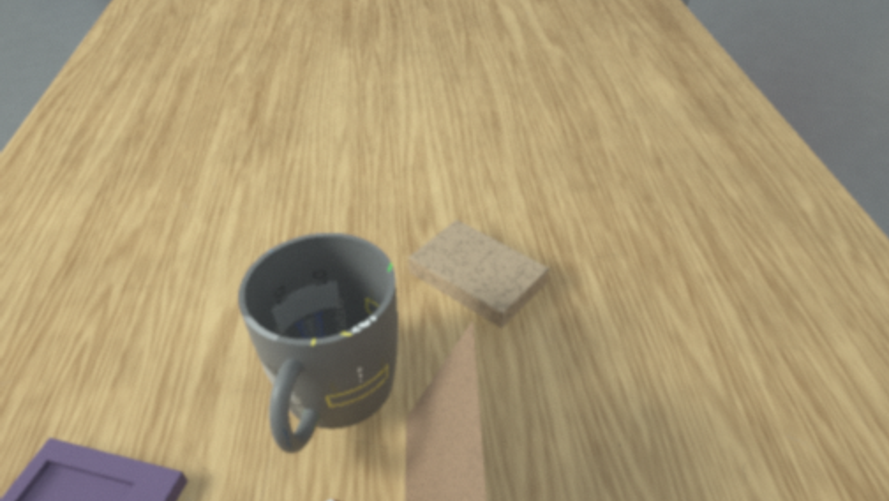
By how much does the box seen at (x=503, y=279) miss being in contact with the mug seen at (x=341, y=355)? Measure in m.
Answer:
0.061
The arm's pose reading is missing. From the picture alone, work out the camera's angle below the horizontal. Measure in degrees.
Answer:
43
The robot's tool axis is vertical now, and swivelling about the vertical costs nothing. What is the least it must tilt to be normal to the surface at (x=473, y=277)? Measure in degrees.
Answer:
0
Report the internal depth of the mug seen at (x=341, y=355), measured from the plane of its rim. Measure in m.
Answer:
0.084
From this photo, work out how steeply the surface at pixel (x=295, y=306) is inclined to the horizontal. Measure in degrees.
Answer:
85
